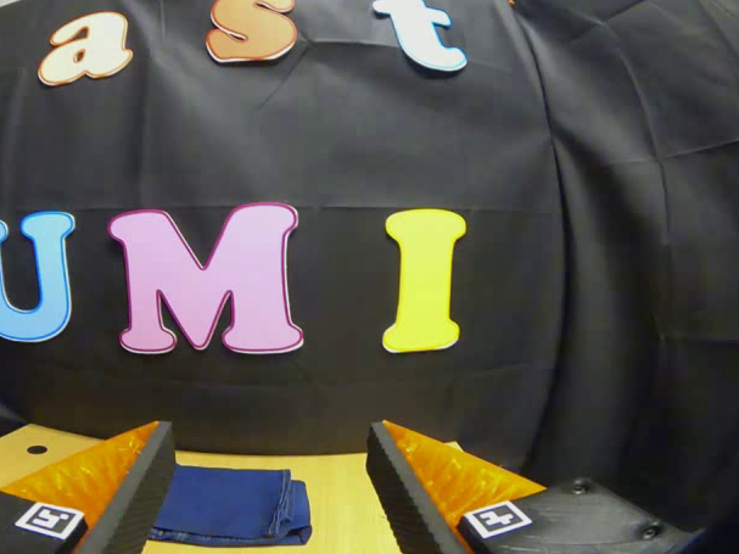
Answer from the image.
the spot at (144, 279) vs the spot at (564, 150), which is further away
spot at (564, 150)
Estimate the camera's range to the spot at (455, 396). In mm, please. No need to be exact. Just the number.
804
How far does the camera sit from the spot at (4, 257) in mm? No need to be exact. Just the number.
563
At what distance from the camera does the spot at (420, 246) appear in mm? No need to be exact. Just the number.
754
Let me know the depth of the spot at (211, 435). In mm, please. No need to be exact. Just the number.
742
